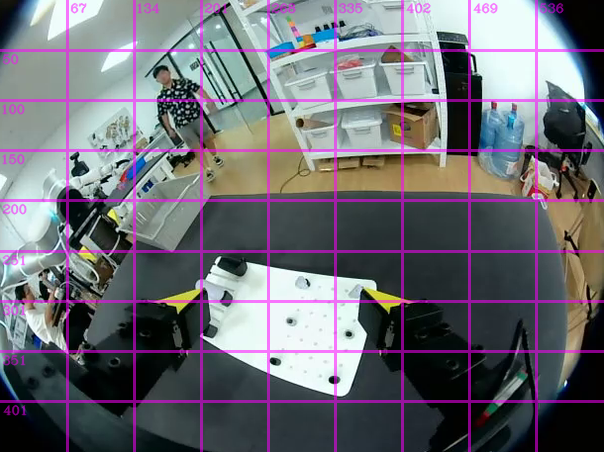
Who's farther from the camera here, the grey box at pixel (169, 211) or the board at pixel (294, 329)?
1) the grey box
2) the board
1) the grey box
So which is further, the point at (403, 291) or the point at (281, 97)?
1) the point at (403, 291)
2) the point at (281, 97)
2) the point at (281, 97)
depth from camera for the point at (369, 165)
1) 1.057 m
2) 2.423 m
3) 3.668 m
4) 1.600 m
4) 1.600 m
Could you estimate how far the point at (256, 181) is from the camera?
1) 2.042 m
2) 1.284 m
1) 2.042 m
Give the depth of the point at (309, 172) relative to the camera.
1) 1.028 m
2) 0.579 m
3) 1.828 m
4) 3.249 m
3) 1.828 m
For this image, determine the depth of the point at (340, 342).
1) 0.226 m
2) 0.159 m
1) 0.226 m
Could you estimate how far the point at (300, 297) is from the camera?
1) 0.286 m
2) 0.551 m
1) 0.286 m
